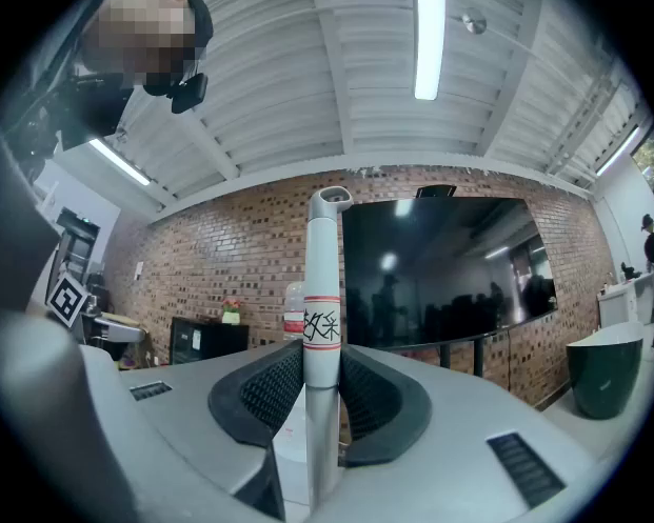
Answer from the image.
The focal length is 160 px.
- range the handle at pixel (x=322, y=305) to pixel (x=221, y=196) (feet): 7
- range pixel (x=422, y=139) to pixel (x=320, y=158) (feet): 4
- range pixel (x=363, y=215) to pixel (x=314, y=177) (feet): 3
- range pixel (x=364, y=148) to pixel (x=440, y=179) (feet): 3
